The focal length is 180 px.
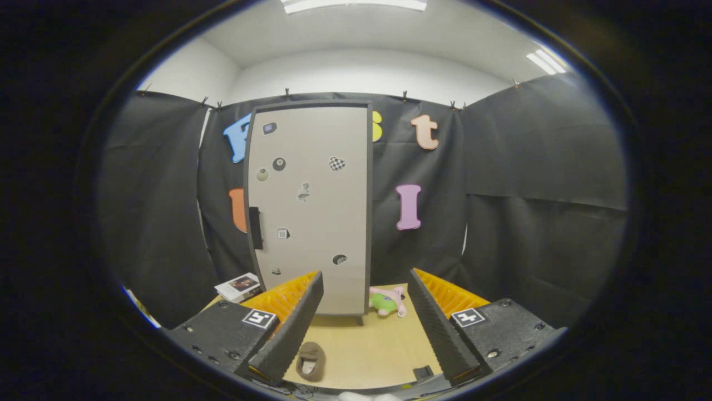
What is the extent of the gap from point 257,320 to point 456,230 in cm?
128.4

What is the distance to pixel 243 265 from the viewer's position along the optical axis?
1052 millimetres

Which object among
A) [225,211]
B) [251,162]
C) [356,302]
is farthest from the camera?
[225,211]

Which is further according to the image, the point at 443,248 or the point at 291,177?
the point at 443,248

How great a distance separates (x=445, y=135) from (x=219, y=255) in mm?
1951

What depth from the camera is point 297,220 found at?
0.50 m

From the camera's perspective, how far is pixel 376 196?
1.14 meters

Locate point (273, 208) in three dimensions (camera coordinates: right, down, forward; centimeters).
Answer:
(-25.6, 0.2, 48.8)

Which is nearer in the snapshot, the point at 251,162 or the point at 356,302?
the point at 251,162

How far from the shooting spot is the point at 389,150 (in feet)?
3.64

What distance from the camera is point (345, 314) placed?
57.9cm

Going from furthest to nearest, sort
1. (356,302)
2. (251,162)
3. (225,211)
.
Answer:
(225,211), (356,302), (251,162)

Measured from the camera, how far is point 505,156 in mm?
753

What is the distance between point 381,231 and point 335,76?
4.627ft

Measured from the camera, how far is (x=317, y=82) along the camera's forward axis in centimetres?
105.1

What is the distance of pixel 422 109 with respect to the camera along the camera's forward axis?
43.20 inches

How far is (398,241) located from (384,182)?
0.46 meters

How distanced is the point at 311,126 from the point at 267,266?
518mm

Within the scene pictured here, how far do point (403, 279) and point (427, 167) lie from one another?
93.4 centimetres

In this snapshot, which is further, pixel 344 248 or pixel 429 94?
pixel 429 94

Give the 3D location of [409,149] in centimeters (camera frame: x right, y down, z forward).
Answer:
(31.4, -43.4, 110.2)

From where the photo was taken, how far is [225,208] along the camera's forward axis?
3.367 ft

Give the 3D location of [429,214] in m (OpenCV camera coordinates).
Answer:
(0.456, 0.053, 1.168)
